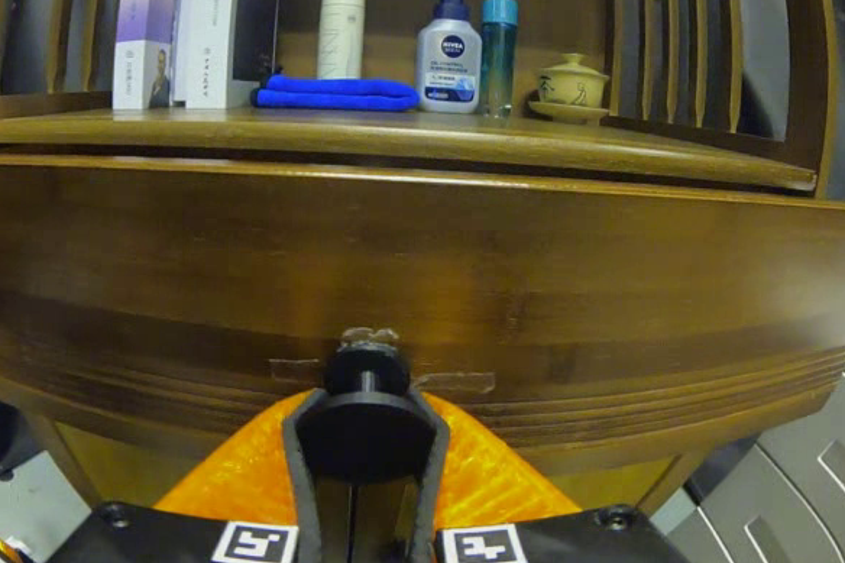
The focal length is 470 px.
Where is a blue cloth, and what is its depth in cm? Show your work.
Location: (358, 96)
Edge pixels: (255, 91), (417, 96)
Apparent size = √((417 - 255)² + (96 - 91)²) = 162 px
True size ≈ 13.1 cm
Distance from the camera = focal length × true size / apparent size = 470 × 13.1 / 162 = 38.0 cm
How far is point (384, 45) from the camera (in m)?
0.504
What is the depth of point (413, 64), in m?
0.510
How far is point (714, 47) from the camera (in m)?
0.295
